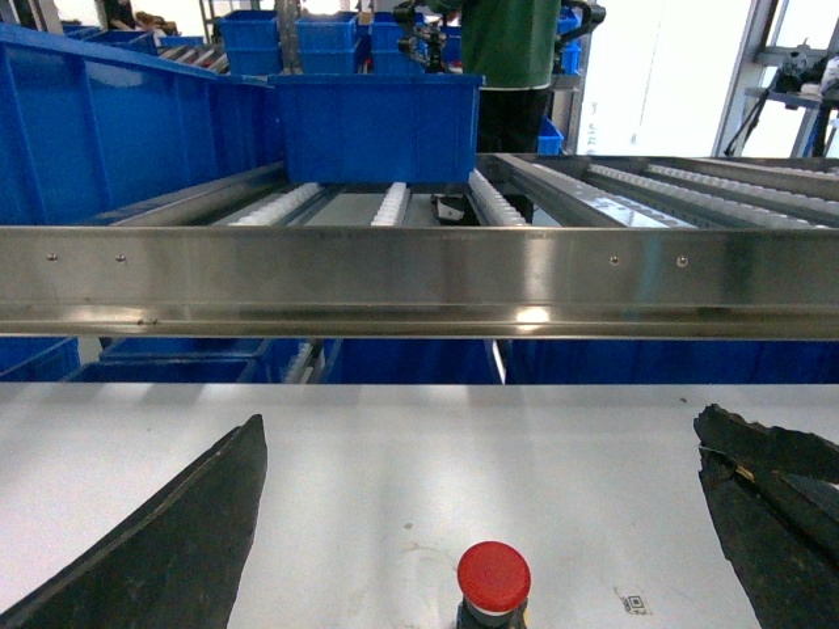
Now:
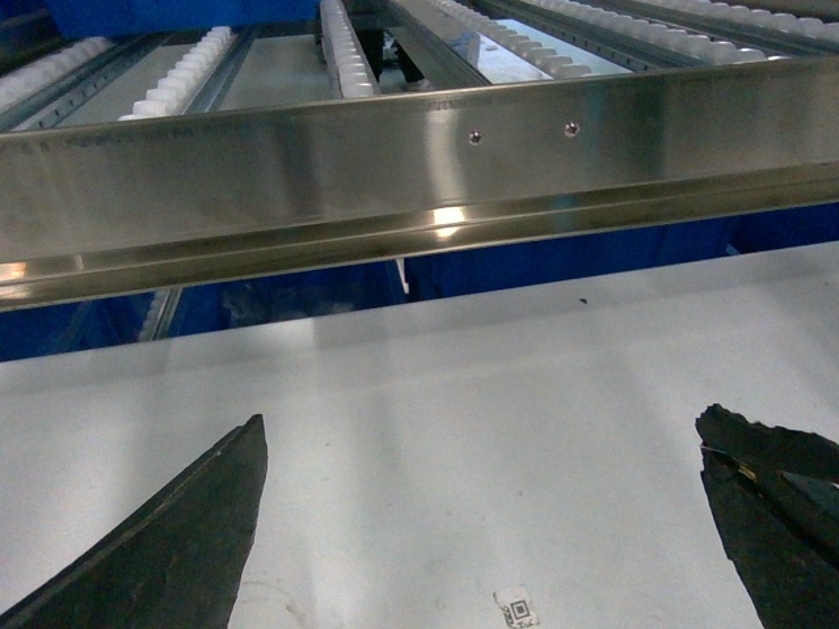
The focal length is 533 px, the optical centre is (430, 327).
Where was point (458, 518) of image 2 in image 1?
[583, 532]
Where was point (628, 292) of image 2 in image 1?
[722, 399]
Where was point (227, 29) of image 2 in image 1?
[404, 184]
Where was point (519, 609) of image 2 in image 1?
[635, 602]
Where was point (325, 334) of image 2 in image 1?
[476, 397]
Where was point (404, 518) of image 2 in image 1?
[541, 526]
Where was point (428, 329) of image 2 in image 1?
[555, 404]
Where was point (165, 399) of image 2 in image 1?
[357, 423]
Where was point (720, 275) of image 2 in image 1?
[804, 396]
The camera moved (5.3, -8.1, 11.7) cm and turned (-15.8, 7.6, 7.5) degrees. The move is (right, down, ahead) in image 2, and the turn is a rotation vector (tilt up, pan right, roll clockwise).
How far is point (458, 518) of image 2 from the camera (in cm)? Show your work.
Same point in image 1: (583, 532)
Lens distortion: small
With the camera's turn undone = (583, 532) rotated by (15.8, -7.6, -7.5) degrees = (516, 358)
Parallax in y = 358 - 518 = -160 px
Pixels from centre = 358 - 327 = 31 px
Depth = (focal length × move down - pixels from centre × move ahead) / parallax = (533 × (-8.1) - 31 × 11.7) / (-160) = (-4317.3 - 362.7) / (-160) = -4680 / (-160) = 29.2 cm
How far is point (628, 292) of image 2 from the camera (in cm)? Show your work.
Same point in image 1: (722, 399)
Lens distortion: small
With the camera's turn undone = (722, 399) rotated by (15.8, -7.6, -7.5) degrees = (635, 219)
Parallax in y = 219 - 292 = -73 px
Pixels from centre = 219 - 327 = -108 px
Depth = (focal length × move down - pixels from centre × move ahead) / parallax = (533 × (-8.1) - (-108) × 11.7) / (-73) = (-4317.3 - (-1263.6)) / (-73) = -3053.7 / (-73) = 41.8 cm
